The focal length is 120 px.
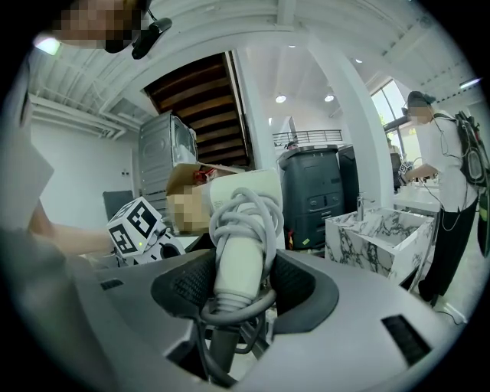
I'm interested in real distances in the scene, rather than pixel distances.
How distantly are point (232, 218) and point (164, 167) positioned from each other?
3.905ft

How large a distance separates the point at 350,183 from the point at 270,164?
890mm

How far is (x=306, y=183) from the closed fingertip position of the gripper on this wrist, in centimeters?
97.5

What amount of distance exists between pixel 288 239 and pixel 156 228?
1119mm

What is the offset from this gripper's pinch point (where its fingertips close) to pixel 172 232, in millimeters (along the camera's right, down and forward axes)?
(-479, 209, 572)

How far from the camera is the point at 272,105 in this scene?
4.25 metres

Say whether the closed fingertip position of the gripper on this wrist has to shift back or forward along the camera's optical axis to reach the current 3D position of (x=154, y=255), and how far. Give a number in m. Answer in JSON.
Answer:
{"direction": "forward", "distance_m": 0.069}

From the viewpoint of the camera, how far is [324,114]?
3.96 metres

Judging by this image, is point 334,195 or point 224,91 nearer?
point 334,195

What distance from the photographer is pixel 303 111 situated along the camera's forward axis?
13.548 feet

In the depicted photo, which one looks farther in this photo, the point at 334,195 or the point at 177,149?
the point at 177,149

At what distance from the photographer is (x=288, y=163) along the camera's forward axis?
0.99 metres

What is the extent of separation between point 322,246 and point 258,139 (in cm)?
108.1

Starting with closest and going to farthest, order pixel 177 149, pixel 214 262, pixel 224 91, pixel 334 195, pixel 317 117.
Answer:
pixel 214 262
pixel 334 195
pixel 177 149
pixel 224 91
pixel 317 117

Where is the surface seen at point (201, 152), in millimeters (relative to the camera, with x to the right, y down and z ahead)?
(-890, -844, 2206)

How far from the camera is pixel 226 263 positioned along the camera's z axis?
0.08 meters

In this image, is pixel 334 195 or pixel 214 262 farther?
pixel 334 195

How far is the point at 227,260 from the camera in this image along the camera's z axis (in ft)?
0.25

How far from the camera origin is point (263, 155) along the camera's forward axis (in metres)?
0.84

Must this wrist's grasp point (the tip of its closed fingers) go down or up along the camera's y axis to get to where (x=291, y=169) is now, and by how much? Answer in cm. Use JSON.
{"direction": "up", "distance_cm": 26.4}

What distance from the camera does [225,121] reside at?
5.777ft

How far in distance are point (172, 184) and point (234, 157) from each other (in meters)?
1.83

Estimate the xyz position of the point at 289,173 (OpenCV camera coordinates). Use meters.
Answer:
(0.401, -0.180, 1.000)

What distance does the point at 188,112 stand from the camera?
1.53m

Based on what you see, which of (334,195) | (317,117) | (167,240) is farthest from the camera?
(317,117)

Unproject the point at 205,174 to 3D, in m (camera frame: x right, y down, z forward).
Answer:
(-0.360, -0.166, 1.008)

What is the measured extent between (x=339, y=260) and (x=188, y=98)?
239.5cm
